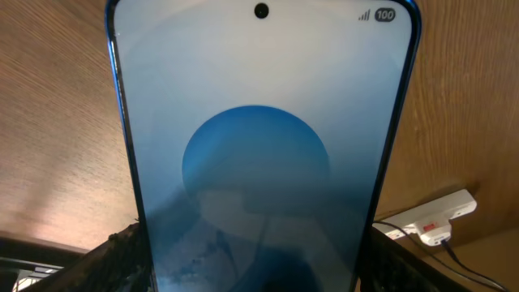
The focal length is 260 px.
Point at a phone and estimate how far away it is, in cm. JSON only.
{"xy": [262, 81], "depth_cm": 6.9}
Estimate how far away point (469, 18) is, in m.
0.206
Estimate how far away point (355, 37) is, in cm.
6.4
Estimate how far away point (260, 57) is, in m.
0.066
